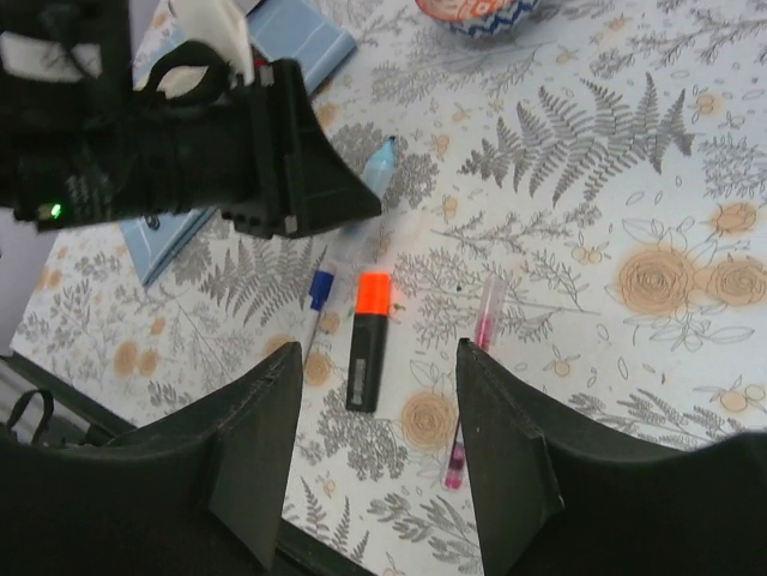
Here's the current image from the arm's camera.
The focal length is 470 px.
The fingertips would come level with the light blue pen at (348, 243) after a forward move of 212 mm.
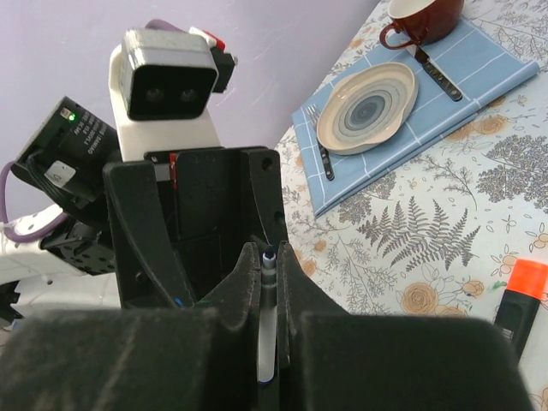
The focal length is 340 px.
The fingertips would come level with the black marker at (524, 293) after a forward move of 53 mm.
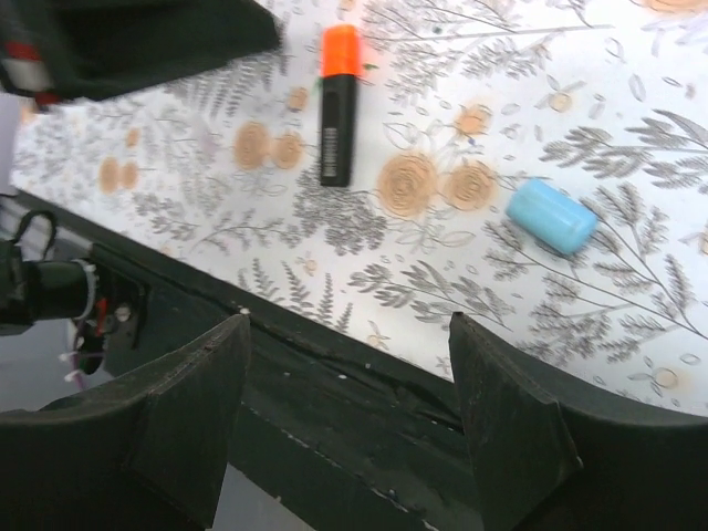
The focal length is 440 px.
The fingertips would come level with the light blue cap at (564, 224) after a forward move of 72 mm.
